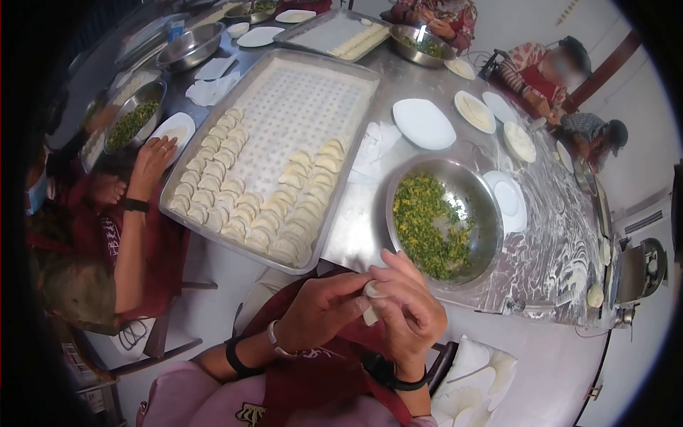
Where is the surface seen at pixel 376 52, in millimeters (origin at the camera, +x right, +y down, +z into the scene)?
(76, -623, 680)

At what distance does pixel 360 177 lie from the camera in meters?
0.476

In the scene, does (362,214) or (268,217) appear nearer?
(268,217)

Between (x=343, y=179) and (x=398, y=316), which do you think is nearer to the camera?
(x=398, y=316)

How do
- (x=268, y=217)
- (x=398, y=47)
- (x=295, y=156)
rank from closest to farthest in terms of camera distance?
(x=268, y=217) → (x=295, y=156) → (x=398, y=47)

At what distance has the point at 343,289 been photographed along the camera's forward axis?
0.225 metres

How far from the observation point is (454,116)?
2.020 ft

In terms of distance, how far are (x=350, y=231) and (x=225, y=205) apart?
10.79 inches

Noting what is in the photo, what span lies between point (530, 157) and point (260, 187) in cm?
84.3

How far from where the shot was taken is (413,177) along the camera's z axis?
1.500 ft

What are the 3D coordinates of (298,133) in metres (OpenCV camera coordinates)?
(-0.139, -0.189, 0.485)

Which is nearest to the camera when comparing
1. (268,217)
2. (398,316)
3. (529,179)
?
(398,316)

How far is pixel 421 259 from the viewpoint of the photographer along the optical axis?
16.67 inches

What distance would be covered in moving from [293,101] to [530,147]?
2.685ft

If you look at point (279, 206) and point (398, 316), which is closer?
point (398, 316)

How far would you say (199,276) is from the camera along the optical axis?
0.850m

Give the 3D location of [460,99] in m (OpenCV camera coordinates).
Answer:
(0.368, -0.406, 0.640)

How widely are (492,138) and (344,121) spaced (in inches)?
20.73

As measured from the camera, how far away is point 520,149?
0.572m

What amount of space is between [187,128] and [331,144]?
406mm

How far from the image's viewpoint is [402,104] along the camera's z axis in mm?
546

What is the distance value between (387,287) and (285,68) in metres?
0.664

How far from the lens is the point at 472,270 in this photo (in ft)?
1.337
